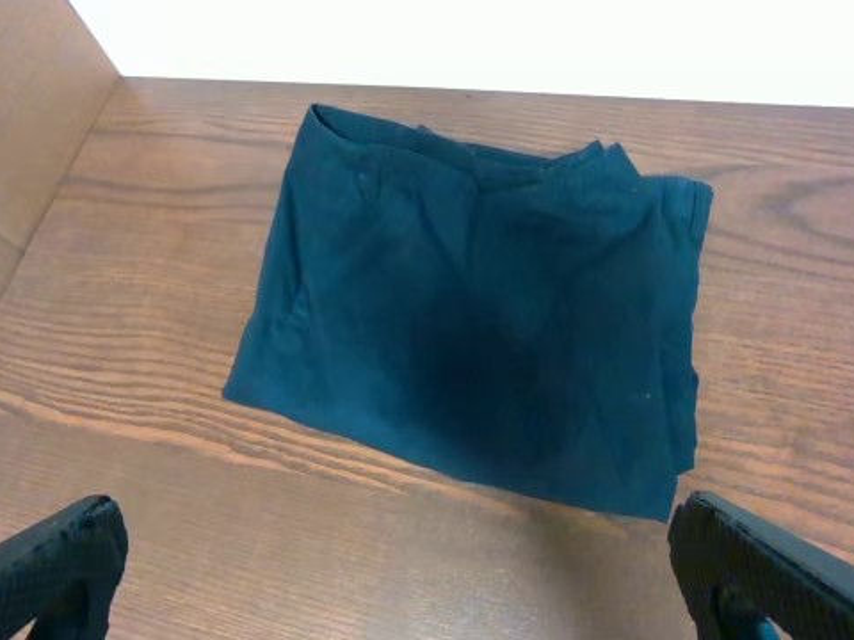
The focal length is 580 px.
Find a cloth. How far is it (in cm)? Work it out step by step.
Position in the image: (468, 336)
Opposite edges: (267, 248), (691, 348)
Size in pixels = sqrt((691 - 267)^2 + (348 - 248)^2) = 436 px
Actual size: about 28.1 cm
Distance from the camera = focal length * actual size / size in pixels = 580 * 28.1 / 436 = 37.4 cm
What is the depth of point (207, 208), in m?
0.503
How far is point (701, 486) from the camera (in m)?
0.349
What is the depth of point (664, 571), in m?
0.332
